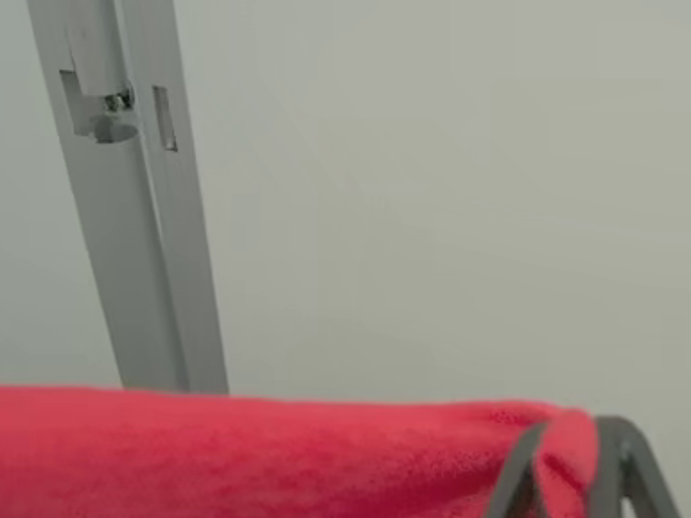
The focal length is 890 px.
From the lens, point <338, 228> is about 20.0 in away.
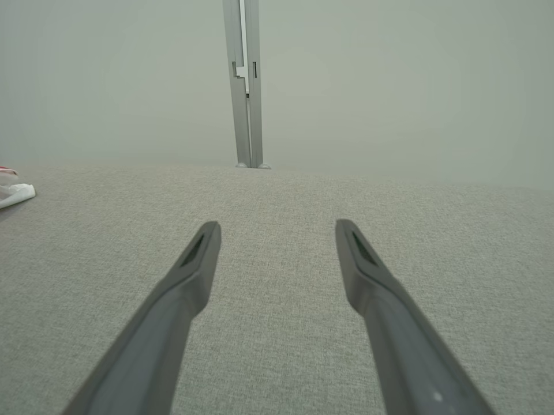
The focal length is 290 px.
From the lens, point <285, 26> is about 24.9 in away.
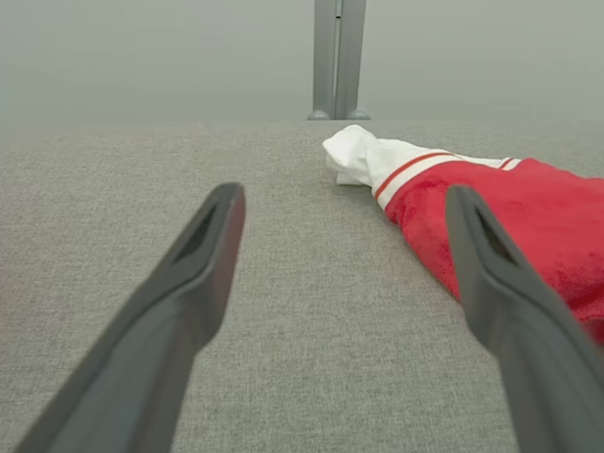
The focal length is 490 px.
From the lens, point <431, 56> is about 29.2 in away.
